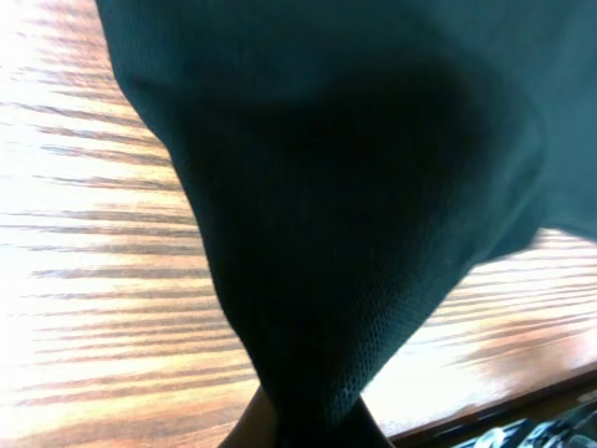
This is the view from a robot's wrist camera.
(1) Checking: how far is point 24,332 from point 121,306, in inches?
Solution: roughly 1.1 inches
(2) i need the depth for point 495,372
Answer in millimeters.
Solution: It's about 309 millimeters away.
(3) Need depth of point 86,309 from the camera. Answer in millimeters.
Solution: I'd estimate 124 millimeters.
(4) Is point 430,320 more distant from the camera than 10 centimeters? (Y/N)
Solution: Y.
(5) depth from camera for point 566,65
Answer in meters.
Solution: That's 0.145 meters.
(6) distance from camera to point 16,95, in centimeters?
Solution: About 8.7 centimeters.
